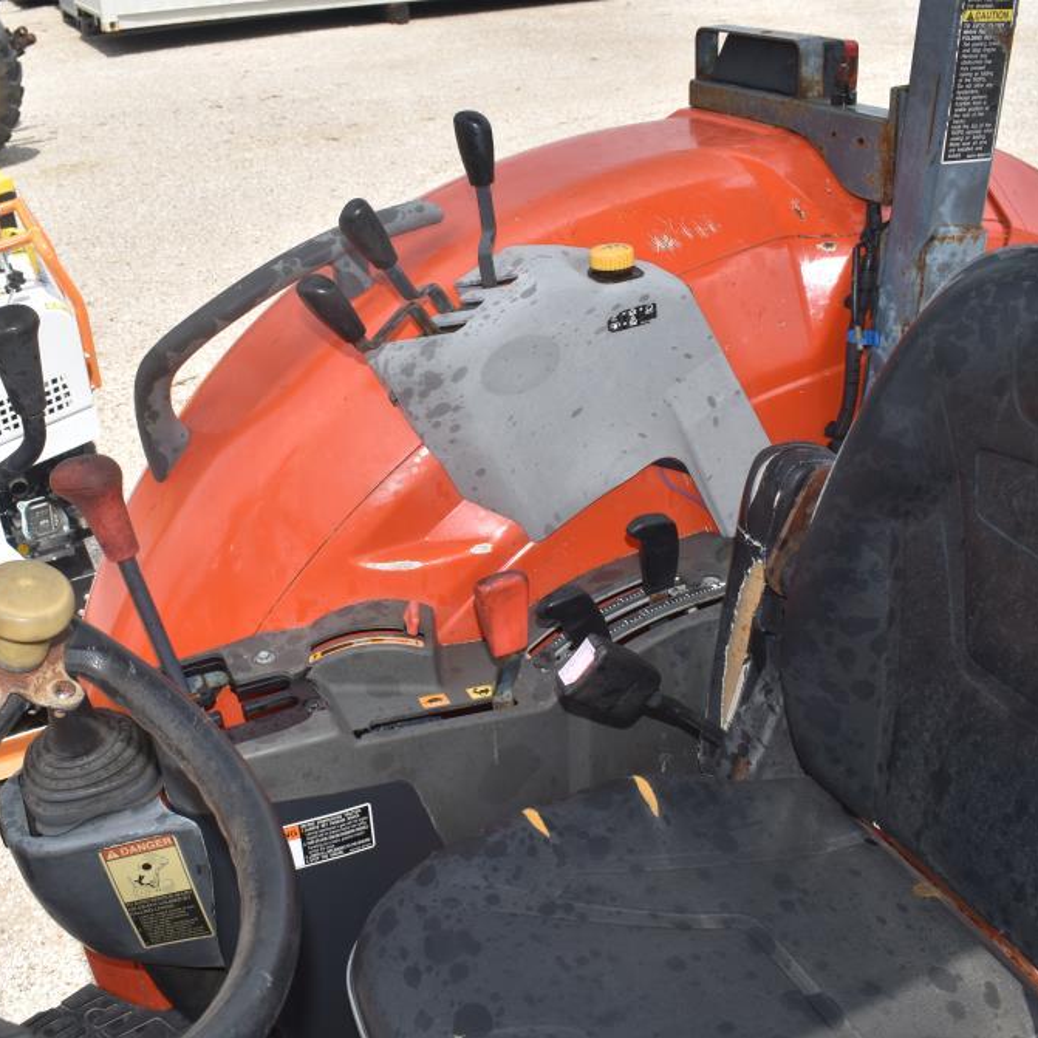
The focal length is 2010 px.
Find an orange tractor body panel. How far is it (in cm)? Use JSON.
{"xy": [373, 483], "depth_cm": 160.6}
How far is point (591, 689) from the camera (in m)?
1.530
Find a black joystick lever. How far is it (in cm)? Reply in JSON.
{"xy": [27, 406], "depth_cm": 166.3}
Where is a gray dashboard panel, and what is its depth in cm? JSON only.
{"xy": [574, 392], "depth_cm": 160.1}
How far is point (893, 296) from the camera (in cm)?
167.9
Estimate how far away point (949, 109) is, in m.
1.605
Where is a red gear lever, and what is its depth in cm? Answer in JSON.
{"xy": [116, 540], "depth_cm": 144.3}
